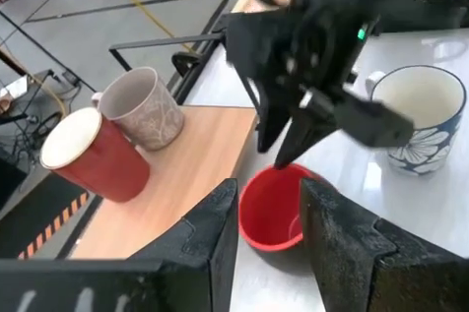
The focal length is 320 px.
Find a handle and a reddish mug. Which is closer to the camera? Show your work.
Handle: at (96, 96), depth ≈ 49.0 cm
Reddish mug: at (89, 154), depth ≈ 37.8 cm
Comparison: 37.8 < 49.0
Answer: reddish mug
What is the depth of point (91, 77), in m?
2.513
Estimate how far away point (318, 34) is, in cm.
22.3
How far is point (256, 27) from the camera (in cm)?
21.0
